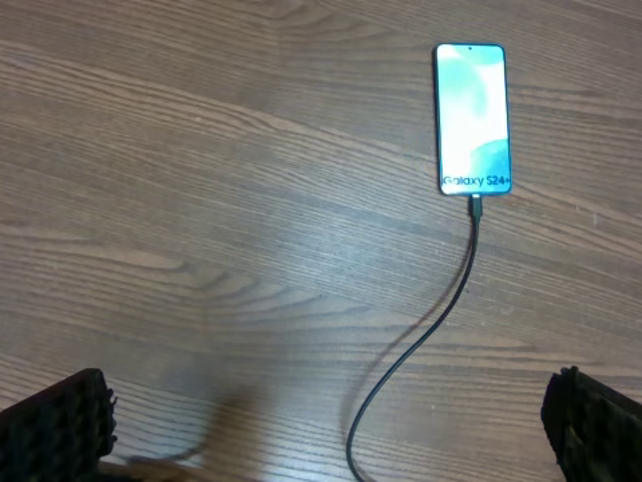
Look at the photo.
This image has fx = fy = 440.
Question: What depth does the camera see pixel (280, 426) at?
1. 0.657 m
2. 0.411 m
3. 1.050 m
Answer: 2

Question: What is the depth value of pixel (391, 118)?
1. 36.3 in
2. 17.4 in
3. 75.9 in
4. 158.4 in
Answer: 2

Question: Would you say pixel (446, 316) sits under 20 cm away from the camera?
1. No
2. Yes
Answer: 1

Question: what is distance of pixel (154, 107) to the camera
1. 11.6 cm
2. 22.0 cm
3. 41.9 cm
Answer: 3

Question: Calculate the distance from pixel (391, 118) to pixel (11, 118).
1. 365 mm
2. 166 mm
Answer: 1

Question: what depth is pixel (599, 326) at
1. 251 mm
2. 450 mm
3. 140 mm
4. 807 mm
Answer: 2

